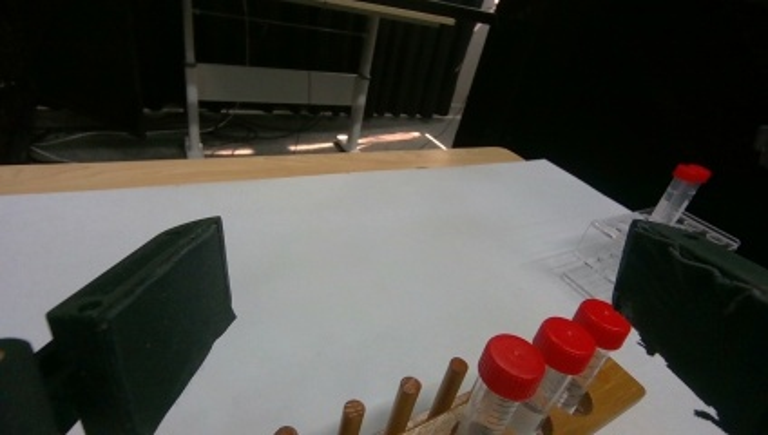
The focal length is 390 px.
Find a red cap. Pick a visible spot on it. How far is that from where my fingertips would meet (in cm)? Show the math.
Where the fingertips would meet: pixel (420, 241), depth ~ 11.2 cm
Red cap: pixel (509, 367), depth ~ 13.1 cm
Forward = object depth - fingertip depth = 13.1 - 11.2 = 1.9 cm
Right of the fingertips ~ 3.2 cm
Down from the fingertips ~ 4.3 cm
Straight-line distance = sqrt(forward**2 + right**2 + down**2) = sqrt(1.9**2 + 3.2**2 + 4.3**2) = 5.7 cm
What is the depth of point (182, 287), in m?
0.07
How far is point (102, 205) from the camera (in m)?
0.35
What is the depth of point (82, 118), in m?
1.65
